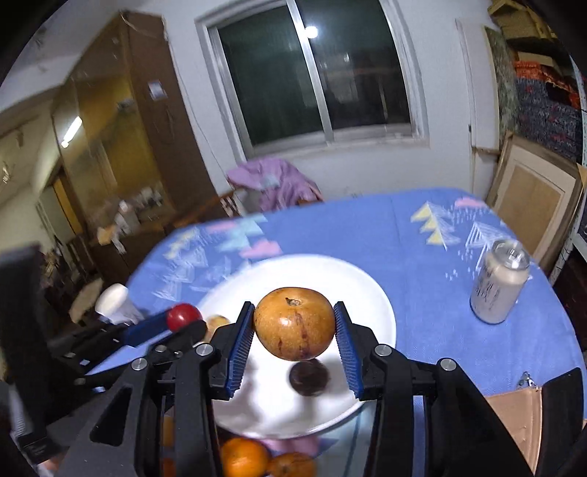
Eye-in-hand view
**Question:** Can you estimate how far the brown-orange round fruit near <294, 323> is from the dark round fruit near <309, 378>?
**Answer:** approx 124 mm

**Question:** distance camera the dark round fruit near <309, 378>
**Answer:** Maybe 192 mm.

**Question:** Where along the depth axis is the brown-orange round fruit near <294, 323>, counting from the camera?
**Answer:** It's roughly 105 mm from the lens.

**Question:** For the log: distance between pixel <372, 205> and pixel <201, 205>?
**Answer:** They're about 1148 mm apart.

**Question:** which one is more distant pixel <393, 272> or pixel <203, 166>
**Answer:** Looks like pixel <203, 166>.

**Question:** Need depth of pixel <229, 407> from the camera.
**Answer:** About 192 mm.

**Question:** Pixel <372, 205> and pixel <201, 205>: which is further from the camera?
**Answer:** That would be pixel <201, 205>.

